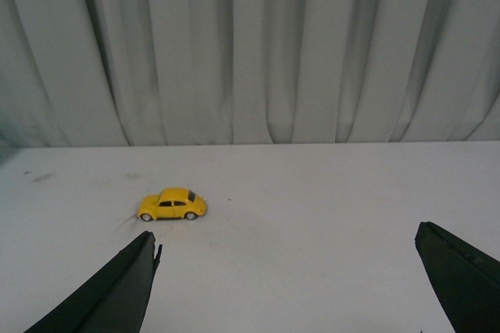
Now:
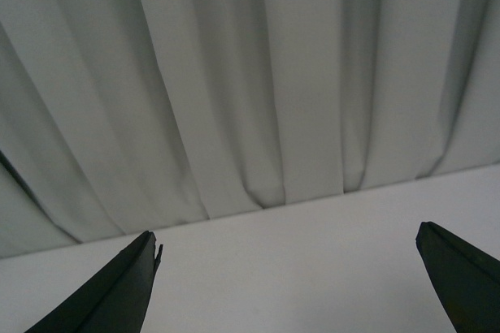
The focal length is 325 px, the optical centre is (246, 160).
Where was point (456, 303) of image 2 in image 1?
on the gripper
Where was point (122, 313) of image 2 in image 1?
on the gripper
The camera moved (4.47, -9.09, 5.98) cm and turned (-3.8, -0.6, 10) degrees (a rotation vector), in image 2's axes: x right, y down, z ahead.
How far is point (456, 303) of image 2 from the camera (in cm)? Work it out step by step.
Match in image 1: it moves with the camera, so can't triangulate
Estimated depth ~ 8.2 cm
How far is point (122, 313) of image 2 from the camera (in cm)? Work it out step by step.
Match in image 1: it moves with the camera, so can't triangulate
Estimated depth ~ 8.0 cm
